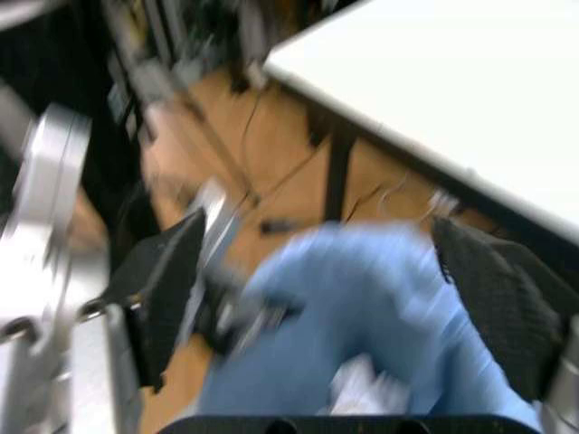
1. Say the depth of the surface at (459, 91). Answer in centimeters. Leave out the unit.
32.3
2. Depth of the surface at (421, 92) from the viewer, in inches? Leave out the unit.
13.2
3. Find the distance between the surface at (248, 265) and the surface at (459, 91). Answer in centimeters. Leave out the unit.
106.2
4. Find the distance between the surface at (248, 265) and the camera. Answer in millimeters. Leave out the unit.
1287
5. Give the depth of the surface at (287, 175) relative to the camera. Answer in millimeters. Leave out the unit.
1605
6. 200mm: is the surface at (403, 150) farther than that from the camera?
yes
